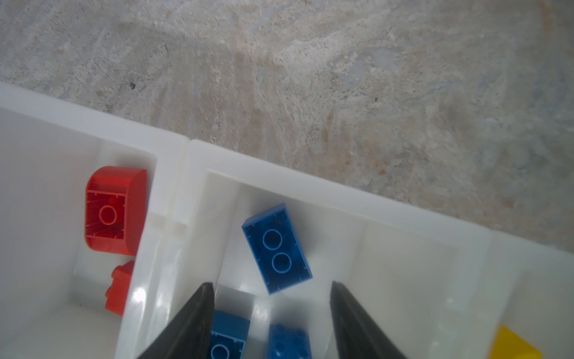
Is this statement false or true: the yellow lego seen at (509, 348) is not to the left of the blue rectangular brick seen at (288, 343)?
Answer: true
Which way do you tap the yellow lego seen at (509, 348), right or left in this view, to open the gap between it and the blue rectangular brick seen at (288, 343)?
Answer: right
